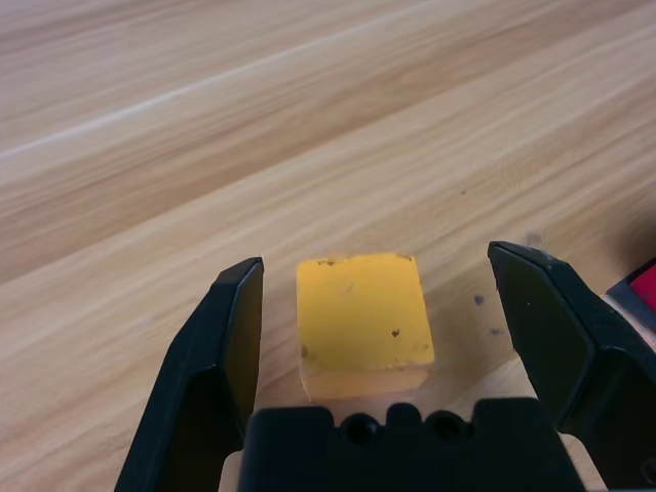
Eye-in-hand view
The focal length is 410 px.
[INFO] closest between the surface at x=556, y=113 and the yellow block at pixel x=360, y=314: the yellow block at pixel x=360, y=314
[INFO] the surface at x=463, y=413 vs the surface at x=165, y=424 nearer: the surface at x=165, y=424
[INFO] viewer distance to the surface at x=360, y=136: 8.7 inches
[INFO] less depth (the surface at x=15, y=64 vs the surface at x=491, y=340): the surface at x=491, y=340
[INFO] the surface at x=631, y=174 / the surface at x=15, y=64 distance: 14.5 inches
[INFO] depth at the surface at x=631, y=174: 7.9 inches
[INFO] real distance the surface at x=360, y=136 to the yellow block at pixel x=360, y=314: 5.0 inches
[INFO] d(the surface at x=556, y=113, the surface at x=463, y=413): 7.0 inches
